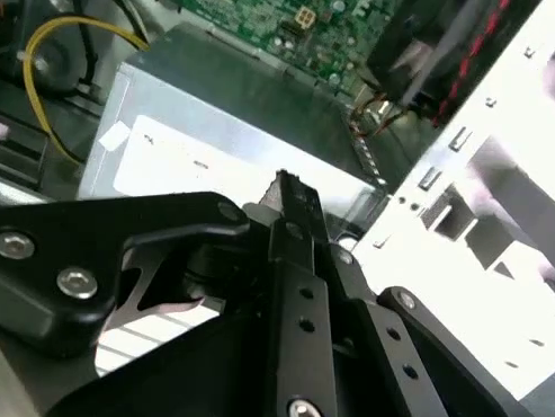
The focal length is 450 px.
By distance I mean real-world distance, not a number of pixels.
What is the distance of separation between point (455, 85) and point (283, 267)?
0.137 m

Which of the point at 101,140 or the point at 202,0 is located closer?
the point at 101,140

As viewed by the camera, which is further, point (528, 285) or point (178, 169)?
point (528, 285)

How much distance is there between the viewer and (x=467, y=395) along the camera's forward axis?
9.8 centimetres

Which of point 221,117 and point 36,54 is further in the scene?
point 36,54

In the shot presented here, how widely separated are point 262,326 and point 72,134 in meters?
0.284

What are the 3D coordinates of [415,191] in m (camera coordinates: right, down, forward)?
(0.064, -0.008, 0.210)

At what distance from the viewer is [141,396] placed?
0.063 meters

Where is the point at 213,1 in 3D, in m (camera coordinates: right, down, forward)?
(-0.045, -0.144, 0.315)

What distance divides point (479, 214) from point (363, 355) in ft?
1.165

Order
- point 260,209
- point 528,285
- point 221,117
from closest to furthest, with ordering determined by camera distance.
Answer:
point 260,209, point 221,117, point 528,285

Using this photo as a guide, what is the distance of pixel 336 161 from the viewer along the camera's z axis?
0.748ft

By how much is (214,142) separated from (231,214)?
0.106m

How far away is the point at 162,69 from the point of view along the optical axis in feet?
0.703

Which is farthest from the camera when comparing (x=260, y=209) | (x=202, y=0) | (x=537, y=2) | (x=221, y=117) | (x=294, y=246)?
(x=202, y=0)

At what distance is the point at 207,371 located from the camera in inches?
2.87

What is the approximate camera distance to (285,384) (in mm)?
68

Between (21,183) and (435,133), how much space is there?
8.00 inches

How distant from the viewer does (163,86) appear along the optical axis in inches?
7.91

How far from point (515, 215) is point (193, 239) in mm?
332

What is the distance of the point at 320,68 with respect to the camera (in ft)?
1.099

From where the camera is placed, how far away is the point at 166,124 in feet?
0.687

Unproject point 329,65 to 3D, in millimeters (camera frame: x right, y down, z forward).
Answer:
(38, -105, 335)
